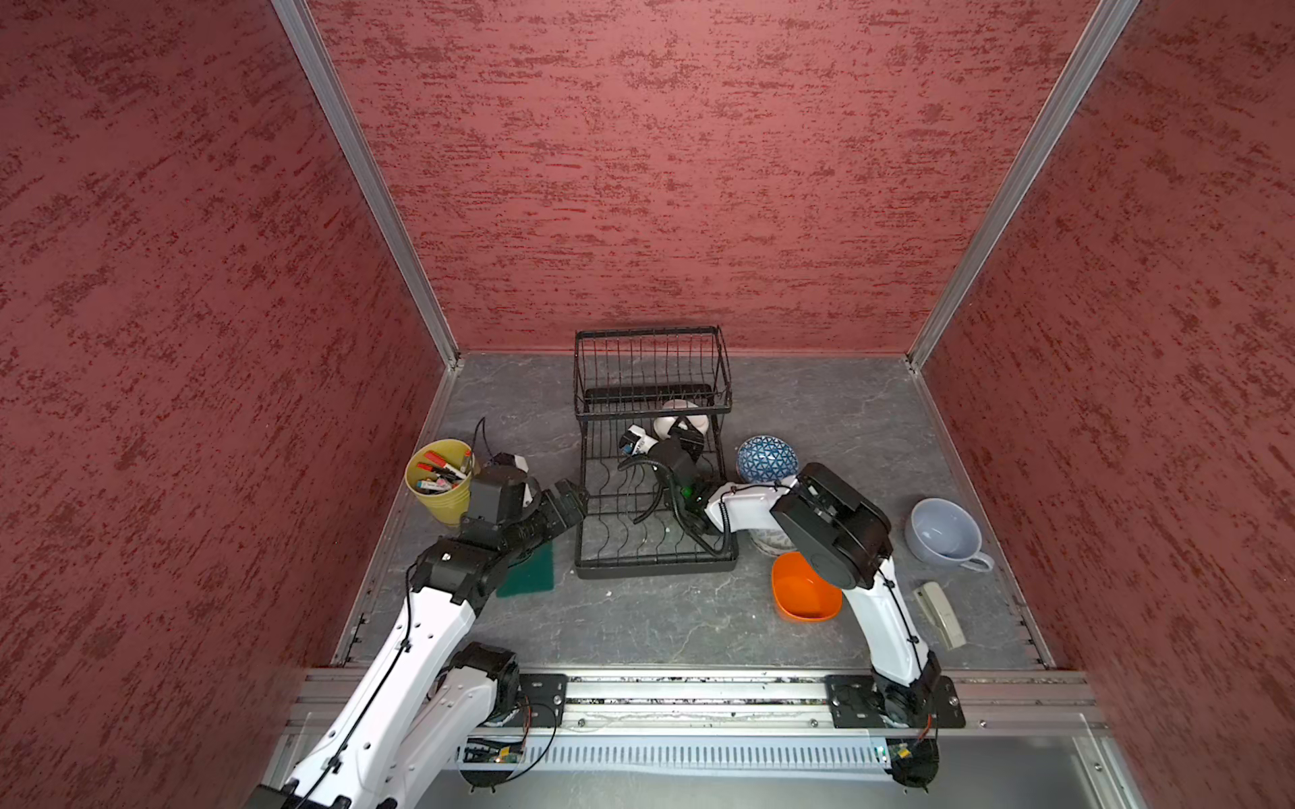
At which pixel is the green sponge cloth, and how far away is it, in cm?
(529, 574), 87.3 cm
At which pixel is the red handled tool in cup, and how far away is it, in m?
(445, 472), 0.903 m
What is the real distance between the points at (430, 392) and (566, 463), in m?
0.433
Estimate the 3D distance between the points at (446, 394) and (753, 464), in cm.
76.1
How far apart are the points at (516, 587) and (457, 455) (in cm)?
25.8
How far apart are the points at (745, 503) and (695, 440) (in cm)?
23.6
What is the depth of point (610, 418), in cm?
81.1
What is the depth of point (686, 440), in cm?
88.2
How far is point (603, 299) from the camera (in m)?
1.142
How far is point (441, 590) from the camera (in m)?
0.513
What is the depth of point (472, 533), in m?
0.583
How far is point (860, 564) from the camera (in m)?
0.550
